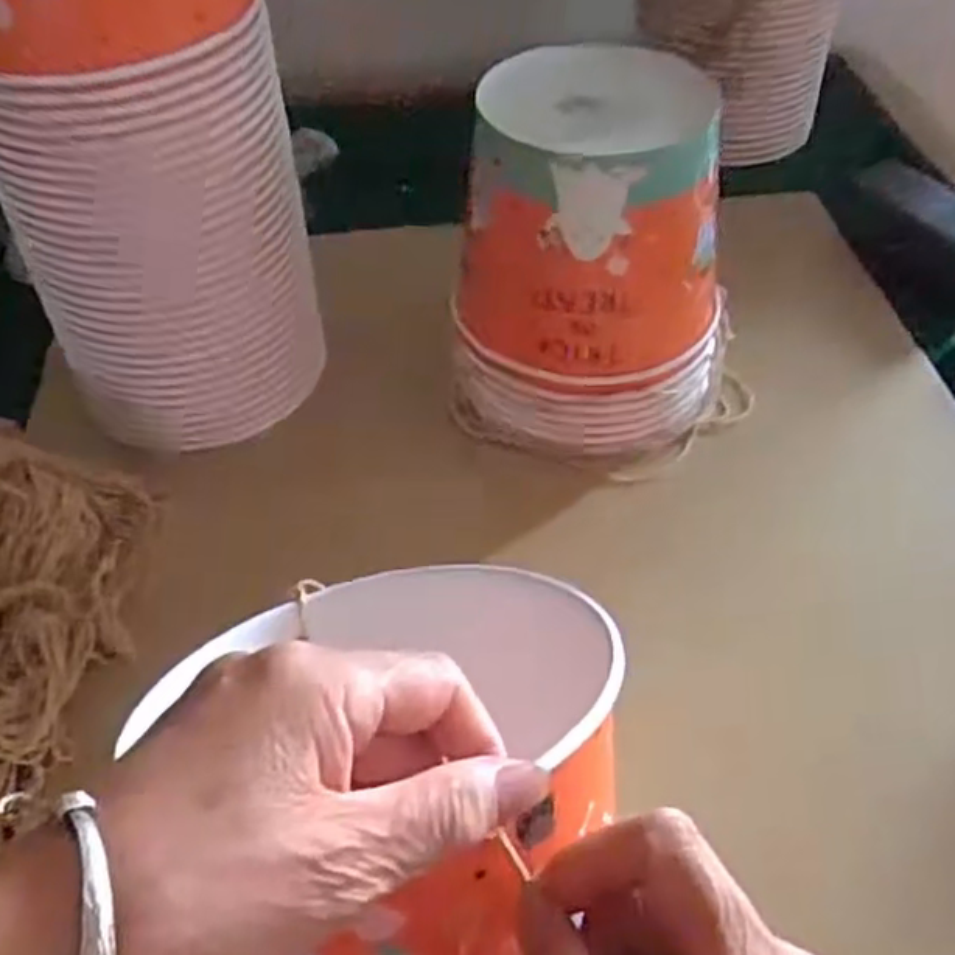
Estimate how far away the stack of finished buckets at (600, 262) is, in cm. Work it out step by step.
Edge pixels: (617, 44), (617, 481)
Physical size ≈ 25.5 cm
Size in the image = 481 - 44 = 437 px
Focal length ≈ 990 px
Distance from the camera = focal length × physical size / size in the image = 990 × 25.5 / 437 = 57.8 cm
